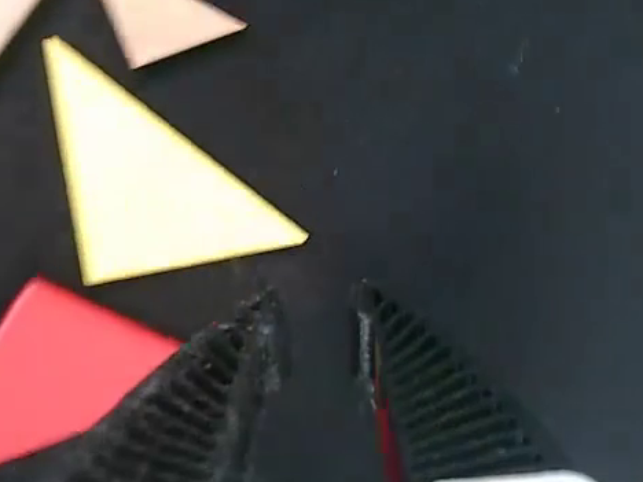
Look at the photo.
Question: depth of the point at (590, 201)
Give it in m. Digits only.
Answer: 0.269

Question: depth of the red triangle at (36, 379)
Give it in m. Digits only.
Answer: 0.192

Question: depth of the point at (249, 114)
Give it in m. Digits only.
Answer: 0.202

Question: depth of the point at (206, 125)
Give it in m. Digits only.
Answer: 0.197

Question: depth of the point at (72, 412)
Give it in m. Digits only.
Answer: 0.198

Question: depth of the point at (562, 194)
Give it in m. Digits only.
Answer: 0.262

